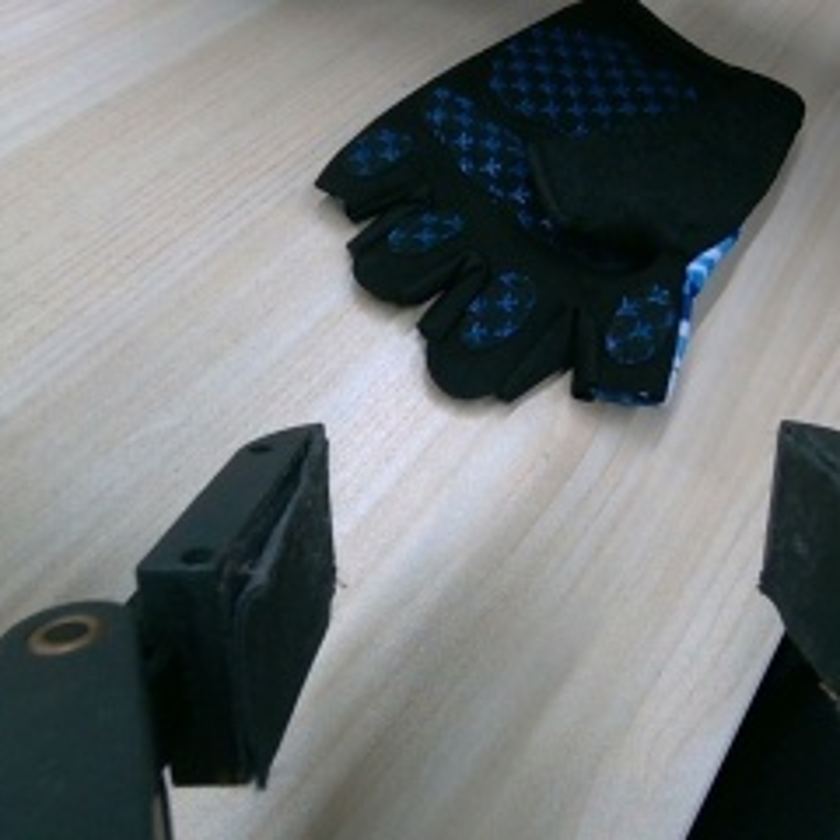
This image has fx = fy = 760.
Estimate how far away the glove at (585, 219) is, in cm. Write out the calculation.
Real size ≈ 8.6 cm
Opposite edges: (379, 117), (705, 278)
Size in pixels = √((705 - 379)² + (278 - 117)²) = 364 px
Depth = focal length × real size / size in pixels = 760 × 8.6 / 364 = 18.0 cm
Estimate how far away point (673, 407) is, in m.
0.164
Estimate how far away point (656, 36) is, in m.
0.213
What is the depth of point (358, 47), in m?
0.206
